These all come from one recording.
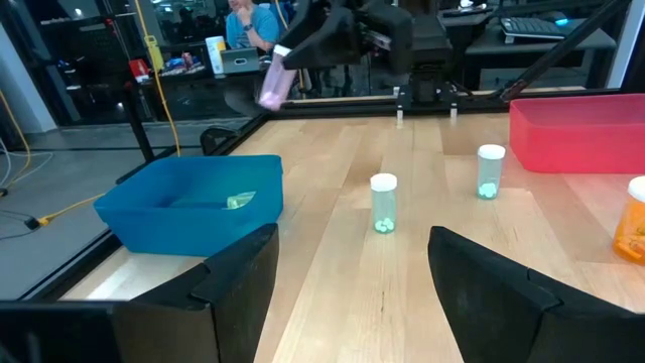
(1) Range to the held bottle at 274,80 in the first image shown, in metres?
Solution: 0.331
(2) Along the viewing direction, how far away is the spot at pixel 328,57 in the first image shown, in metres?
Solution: 0.324
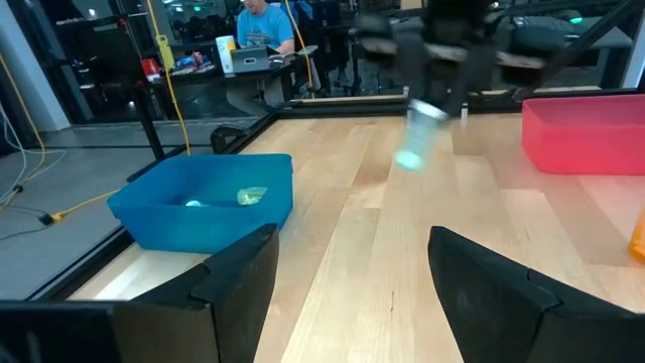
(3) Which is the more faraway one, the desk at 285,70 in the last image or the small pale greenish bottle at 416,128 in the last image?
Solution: desk
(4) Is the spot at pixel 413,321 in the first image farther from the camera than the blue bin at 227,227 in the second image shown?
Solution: No.
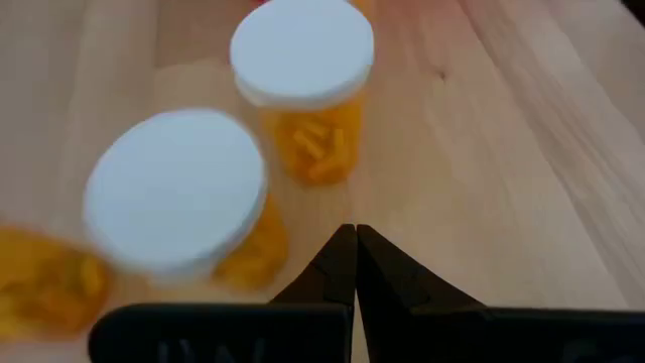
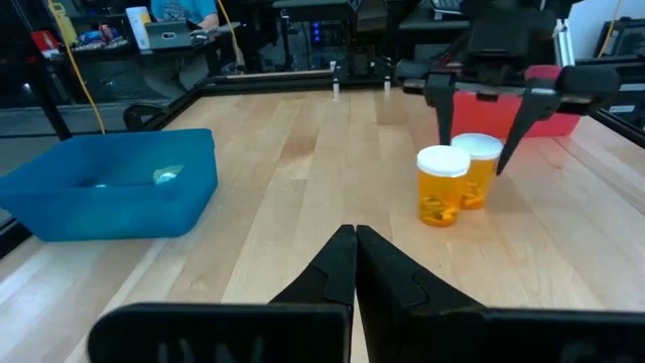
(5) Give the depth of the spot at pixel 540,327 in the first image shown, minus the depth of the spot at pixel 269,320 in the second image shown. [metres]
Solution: -0.211
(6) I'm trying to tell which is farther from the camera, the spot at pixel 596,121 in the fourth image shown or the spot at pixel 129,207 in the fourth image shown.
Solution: spot at pixel 596,121 in the fourth image shown
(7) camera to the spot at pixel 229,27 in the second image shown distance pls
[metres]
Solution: 2.811
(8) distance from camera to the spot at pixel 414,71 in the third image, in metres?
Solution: 0.186
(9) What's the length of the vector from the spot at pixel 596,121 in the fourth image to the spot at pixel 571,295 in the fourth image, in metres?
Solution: 0.388
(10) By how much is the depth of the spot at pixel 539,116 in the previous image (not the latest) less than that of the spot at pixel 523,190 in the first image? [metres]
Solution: 0.239
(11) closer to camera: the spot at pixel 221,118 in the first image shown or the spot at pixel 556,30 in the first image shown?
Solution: spot at pixel 556,30 in the first image shown
